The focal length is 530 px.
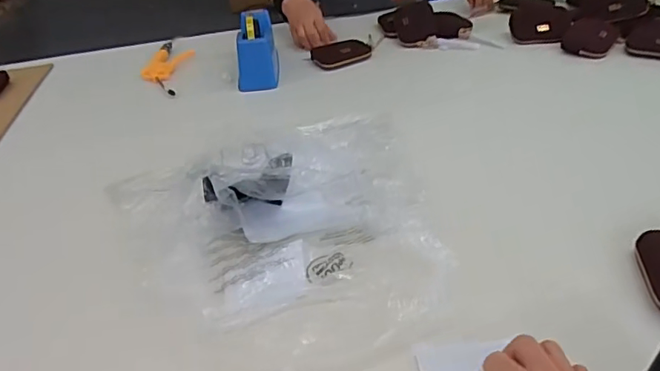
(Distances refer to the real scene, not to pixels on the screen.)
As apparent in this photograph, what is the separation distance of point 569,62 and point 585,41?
48 mm

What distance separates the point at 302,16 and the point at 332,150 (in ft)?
1.401

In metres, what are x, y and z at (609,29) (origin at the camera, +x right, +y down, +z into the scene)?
(0.503, -0.281, 0.958)

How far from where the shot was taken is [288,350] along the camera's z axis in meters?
0.493

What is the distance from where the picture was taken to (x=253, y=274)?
0.571m

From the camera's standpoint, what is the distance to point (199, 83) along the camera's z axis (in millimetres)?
987

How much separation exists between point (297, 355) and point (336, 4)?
0.915 m

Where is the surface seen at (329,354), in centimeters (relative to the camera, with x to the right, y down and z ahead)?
(0.0, 15.4, 48.6)

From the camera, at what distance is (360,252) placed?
0.594 metres

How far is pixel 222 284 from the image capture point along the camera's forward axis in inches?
22.27

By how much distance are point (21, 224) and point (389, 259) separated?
0.490m

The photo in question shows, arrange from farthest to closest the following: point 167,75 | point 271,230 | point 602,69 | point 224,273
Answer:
point 167,75
point 602,69
point 271,230
point 224,273

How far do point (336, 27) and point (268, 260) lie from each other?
2.383 feet

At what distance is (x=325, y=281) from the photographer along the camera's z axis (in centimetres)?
55.5

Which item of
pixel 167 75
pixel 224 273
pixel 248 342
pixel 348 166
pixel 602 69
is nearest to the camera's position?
pixel 248 342

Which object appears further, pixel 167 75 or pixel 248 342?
pixel 167 75

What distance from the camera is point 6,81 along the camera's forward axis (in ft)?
3.466

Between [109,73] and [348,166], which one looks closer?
[348,166]

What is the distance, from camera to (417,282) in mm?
526

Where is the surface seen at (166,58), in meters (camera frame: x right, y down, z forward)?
(-0.341, -0.263, 1.111)

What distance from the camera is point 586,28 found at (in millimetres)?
957

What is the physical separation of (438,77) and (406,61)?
7.0 cm

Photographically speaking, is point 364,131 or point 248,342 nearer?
point 248,342
